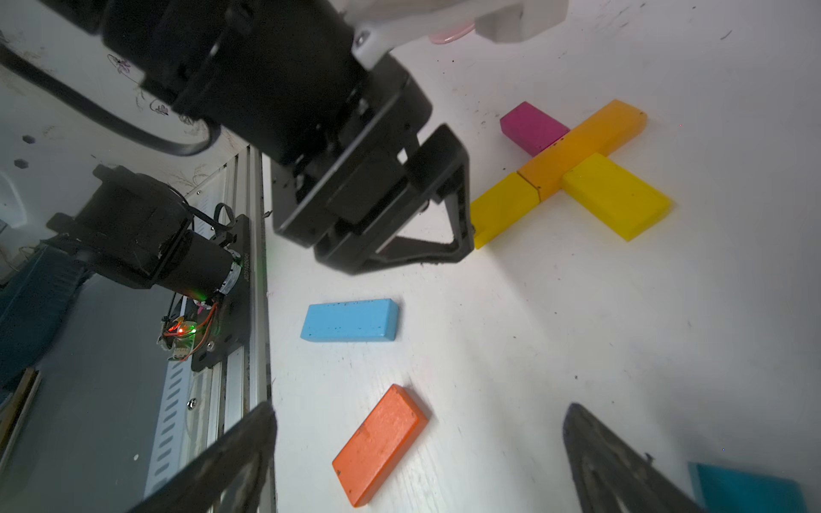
Operator: The orange block seen at (382, 443) less wide than 50mm?
A: No
B: Yes
Robot: B
Operator: Which one is less deep in the scene, the orange block seen at (382, 443) or the light blue block seen at (351, 320)?
A: the light blue block
B: the orange block
Robot: B
